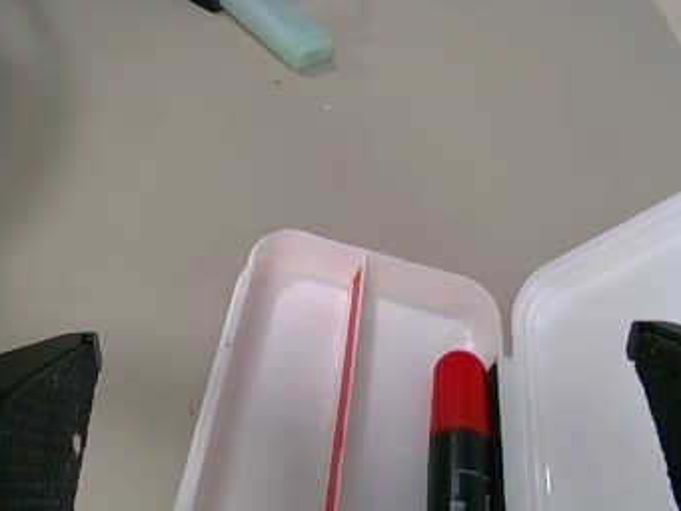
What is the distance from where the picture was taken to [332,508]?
0.711 feet

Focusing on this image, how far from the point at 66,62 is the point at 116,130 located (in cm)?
4.9

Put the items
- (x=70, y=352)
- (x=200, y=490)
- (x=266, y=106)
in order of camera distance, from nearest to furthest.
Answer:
(x=70, y=352)
(x=200, y=490)
(x=266, y=106)

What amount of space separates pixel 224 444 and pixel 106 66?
0.627ft

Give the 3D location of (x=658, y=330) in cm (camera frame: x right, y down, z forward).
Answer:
(3.9, 0.9, 9.9)

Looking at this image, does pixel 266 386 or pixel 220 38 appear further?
pixel 220 38

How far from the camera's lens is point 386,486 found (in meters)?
0.24

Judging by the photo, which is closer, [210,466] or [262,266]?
[210,466]

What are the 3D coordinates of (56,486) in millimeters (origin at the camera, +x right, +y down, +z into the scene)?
(-30, 25, 82)

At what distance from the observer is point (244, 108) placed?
34.9cm

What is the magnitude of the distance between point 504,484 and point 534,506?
1.0 cm

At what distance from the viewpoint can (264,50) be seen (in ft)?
1.26

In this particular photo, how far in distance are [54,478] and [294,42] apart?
0.31m

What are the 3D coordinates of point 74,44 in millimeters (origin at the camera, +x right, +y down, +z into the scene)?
(-119, -94, 349)

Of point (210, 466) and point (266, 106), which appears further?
point (266, 106)

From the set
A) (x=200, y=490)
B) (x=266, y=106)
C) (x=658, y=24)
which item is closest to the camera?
(x=200, y=490)

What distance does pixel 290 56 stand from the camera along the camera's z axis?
37.1cm

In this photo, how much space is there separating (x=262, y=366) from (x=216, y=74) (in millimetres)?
163

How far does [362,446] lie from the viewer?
0.24m

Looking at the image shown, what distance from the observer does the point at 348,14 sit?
43.1cm

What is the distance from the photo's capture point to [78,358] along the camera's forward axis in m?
0.09

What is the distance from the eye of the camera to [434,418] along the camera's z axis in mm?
237
